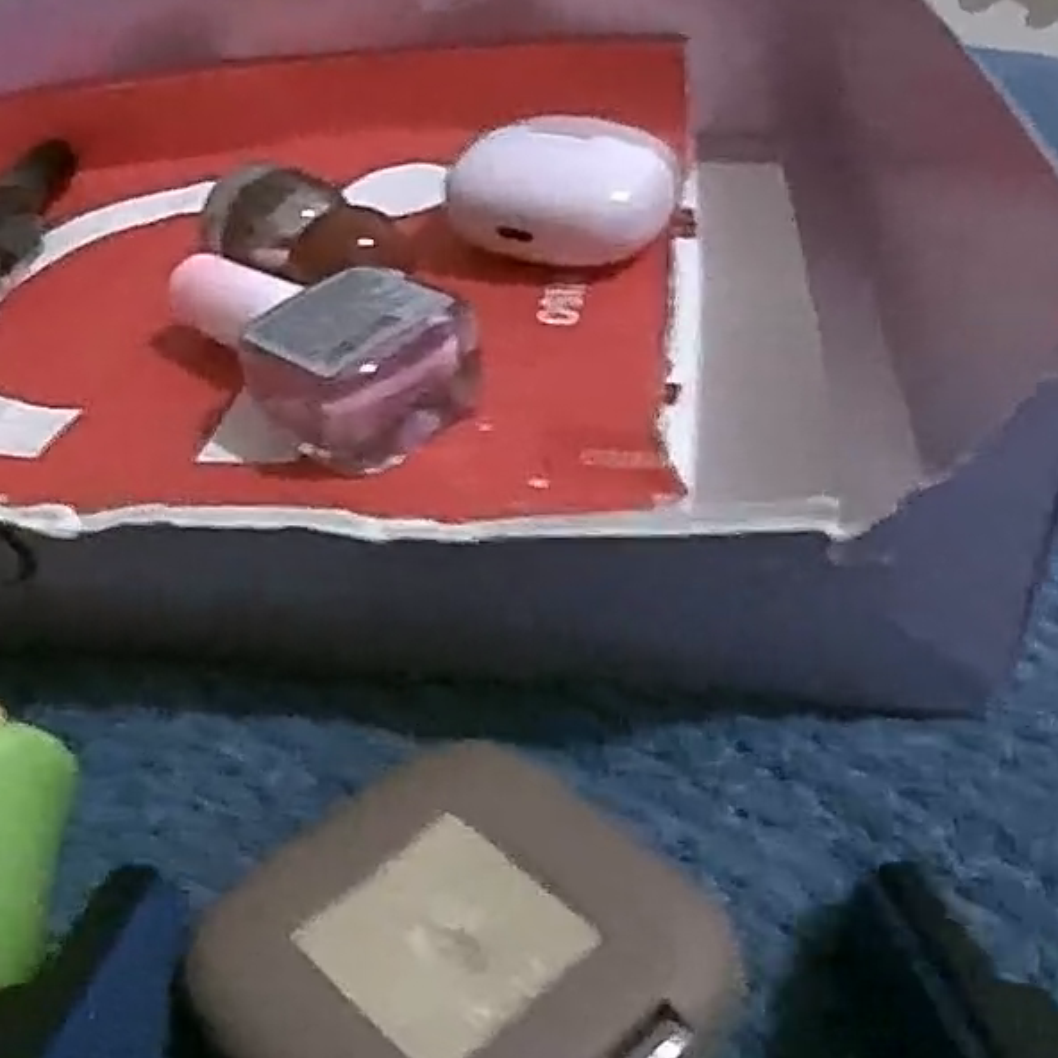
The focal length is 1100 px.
[request] With the gripper opened to 100 millimetres, will the white pebble case at (563, 190) fit between the fingers?
[reply] Yep
[request] Is it the white pebble case at (563, 190) or the brown square case at (465, 1024) that's closer to the camera?
[reply] The brown square case
